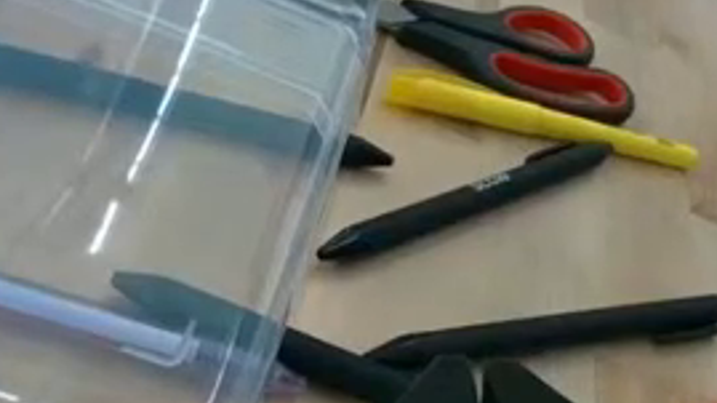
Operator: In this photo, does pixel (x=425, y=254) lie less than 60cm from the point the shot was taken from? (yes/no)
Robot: Yes.
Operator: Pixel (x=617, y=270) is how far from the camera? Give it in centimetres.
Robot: Around 30.8cm.
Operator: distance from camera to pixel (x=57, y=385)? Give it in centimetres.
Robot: Around 20.4cm.
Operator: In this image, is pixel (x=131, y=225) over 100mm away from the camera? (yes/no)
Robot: Yes.
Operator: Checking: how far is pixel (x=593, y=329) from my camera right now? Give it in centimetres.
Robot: Around 27.0cm.
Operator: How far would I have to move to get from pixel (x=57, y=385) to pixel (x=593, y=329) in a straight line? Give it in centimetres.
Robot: Around 16.0cm.
